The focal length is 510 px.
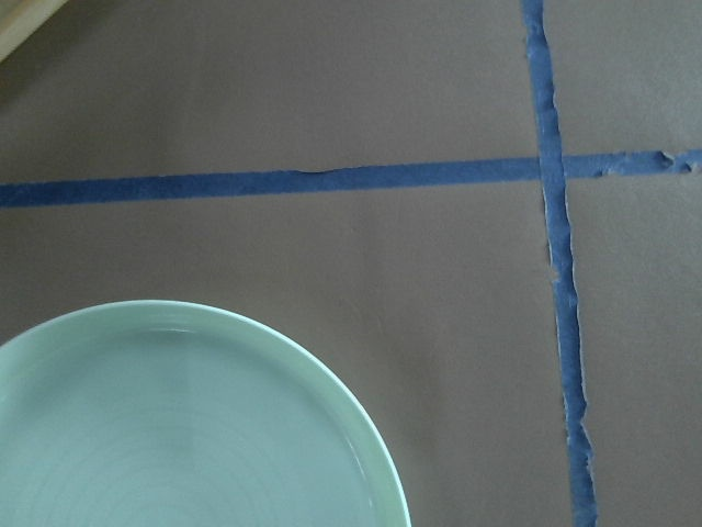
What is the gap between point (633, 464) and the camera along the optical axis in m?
0.198

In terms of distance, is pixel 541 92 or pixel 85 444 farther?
pixel 541 92

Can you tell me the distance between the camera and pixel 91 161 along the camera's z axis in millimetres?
207

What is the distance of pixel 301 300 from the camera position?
0.202 meters

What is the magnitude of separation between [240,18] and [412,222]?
11.2 centimetres

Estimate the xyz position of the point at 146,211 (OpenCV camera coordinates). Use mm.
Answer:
(-82, -22, 205)

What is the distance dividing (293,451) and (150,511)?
0.189 ft

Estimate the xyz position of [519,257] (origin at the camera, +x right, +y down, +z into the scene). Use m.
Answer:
(0.067, -0.004, 0.205)

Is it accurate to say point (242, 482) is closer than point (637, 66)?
Yes

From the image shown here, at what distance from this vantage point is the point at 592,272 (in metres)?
0.205

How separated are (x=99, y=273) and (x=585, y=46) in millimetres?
220

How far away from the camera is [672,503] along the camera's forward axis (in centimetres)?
19.6

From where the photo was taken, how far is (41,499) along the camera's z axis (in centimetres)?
19.0

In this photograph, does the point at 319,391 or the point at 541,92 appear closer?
the point at 319,391

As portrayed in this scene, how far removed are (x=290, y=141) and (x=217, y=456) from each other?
12.6 cm

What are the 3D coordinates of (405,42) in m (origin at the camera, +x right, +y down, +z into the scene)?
(0.022, -0.094, 0.213)

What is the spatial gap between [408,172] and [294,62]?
66 mm

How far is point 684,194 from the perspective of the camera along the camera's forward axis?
8.21 inches

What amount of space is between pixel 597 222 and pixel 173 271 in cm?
17.1

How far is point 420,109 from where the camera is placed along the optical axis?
211mm

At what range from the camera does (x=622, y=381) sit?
0.201 m
